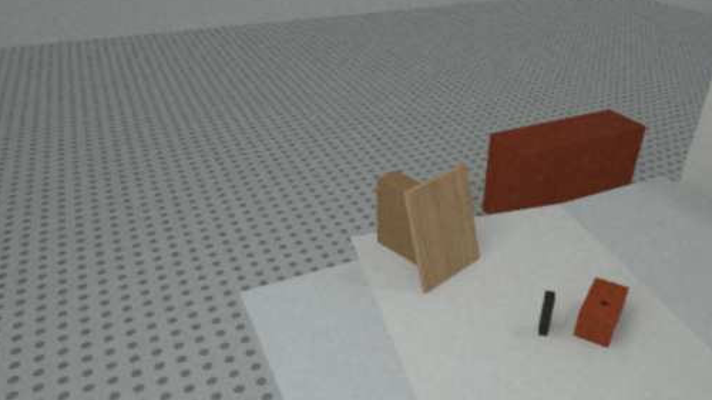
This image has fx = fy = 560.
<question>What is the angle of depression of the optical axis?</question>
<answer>about 30 degrees</answer>
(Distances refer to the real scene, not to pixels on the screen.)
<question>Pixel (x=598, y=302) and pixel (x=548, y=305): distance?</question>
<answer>about 7.5 cm</answer>
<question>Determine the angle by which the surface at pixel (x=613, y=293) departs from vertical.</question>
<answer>about 89 degrees</answer>
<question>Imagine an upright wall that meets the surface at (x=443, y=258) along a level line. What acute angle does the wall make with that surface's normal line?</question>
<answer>about 74 degrees</answer>
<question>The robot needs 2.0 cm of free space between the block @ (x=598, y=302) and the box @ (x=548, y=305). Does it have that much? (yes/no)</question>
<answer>yes</answer>
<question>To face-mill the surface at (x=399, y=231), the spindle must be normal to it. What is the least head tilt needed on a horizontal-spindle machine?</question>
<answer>about 0 degrees</answer>
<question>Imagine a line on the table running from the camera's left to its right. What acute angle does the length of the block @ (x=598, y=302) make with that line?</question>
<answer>about 56 degrees</answer>
